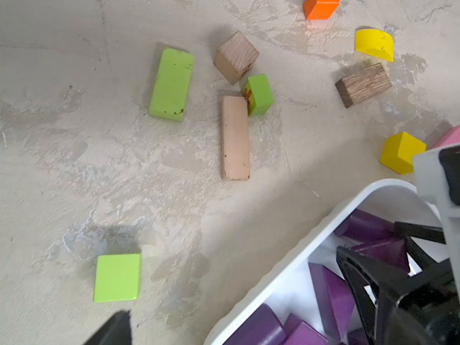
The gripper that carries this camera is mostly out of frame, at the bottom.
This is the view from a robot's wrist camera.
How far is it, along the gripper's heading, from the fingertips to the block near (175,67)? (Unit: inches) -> 9 in.
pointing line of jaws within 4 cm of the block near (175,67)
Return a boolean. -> False
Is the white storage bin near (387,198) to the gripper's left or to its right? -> Right.
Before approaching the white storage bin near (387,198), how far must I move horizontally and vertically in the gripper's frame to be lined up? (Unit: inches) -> 4 in right, 3 in down.
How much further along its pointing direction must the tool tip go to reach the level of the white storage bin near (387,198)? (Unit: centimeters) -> 17 cm.
